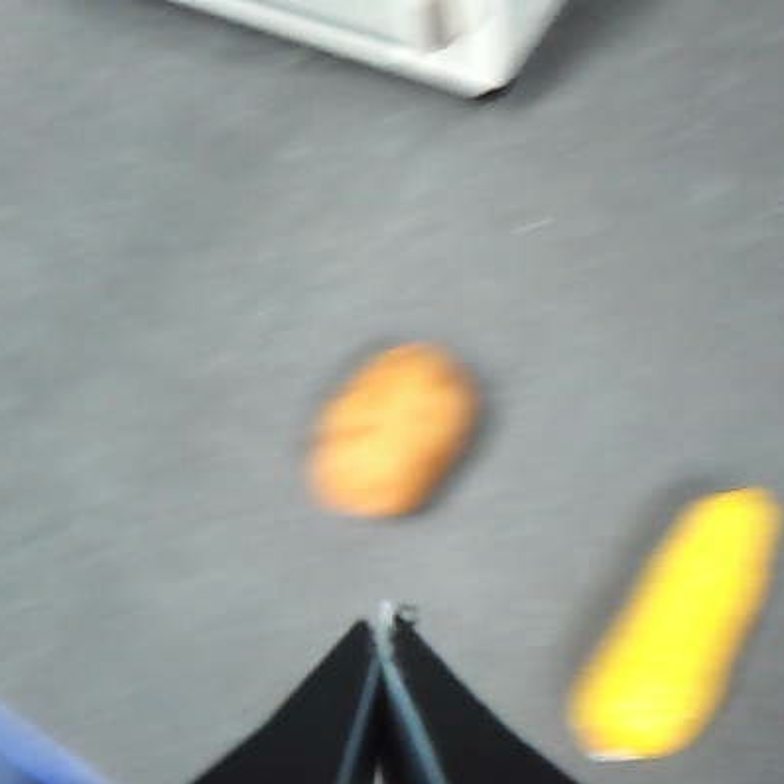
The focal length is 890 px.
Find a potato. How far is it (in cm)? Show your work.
Location: (396, 426)
Edges: (339, 390), (444, 477)
Apparent size = sqrt((444 - 339)**2 + (477 - 390)**2) = 136 px
Physical size ~ 6.6 cm
Distance from the camera = focal length * physical size / apparent size = 890 * 6.6 / 136 = 43.2 cm
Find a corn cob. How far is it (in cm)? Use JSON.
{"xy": [682, 621], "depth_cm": 37.1}
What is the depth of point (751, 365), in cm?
46.9
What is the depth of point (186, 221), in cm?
54.8
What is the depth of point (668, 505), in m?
0.439
